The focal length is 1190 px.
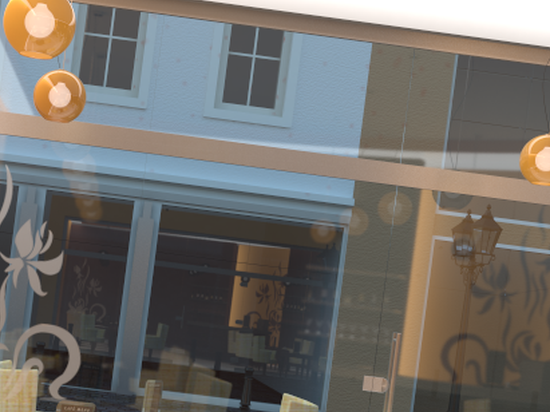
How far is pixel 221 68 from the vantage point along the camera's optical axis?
777cm

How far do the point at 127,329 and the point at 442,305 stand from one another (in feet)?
6.73

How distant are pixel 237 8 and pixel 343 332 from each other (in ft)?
7.22

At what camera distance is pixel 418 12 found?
7.88 metres

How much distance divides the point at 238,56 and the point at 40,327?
7.09 feet

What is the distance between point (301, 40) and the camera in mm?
7853

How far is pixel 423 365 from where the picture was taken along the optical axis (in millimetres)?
7798

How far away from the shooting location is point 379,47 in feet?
26.0

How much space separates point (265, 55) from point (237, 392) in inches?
86.1

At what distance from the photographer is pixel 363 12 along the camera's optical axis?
308 inches

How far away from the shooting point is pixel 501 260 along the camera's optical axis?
7.92 metres

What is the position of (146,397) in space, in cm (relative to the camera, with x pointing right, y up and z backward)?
(-82, -123, -754)

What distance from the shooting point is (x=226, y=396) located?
761 centimetres

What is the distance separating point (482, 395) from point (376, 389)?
70cm

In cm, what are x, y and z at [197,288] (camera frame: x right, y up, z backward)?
(-50, -53, -764)

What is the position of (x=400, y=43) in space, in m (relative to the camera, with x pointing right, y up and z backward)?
(0.80, 1.04, -7.93)

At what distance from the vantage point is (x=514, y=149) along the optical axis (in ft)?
26.2

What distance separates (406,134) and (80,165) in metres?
2.12
